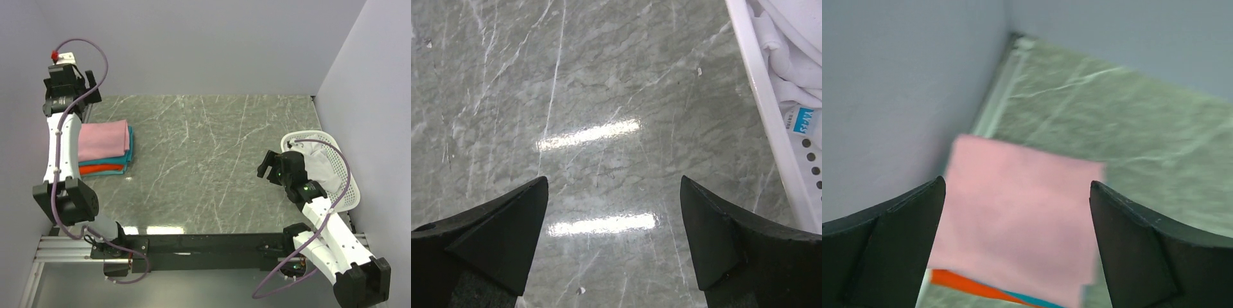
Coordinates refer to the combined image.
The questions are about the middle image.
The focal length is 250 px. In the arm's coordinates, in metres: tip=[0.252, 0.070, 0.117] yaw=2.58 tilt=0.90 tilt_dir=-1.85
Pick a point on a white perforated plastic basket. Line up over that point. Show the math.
White perforated plastic basket: pixel (759, 89)
Where the gripper would land: (654, 169)
Error right in the picture ≈ 0.081 m
Error up in the picture ≈ 0.053 m
Picture right, in the arm's axes = (cos(yaw), sin(yaw)) = (cos(2.58), sin(2.58)) = (-0.846, 0.533)
Picture up, in the arm's axes = (-sin(yaw), cos(yaw)) = (-0.533, -0.846)
Move = error right · picture right + error up · picture up = 0.081 · (-0.846, 0.533) + 0.053 · (-0.533, -0.846) = (-0.097, -0.002) m
Goal = tip + move = (0.252, 0.070) + (-0.097, -0.002) = (0.155, 0.068) m
Length of the move = √((-0.097)² + (-0.002)²) = 0.097 m
Already lined up (within 0.02 m)? 0.097 ≥ 0.02, so no
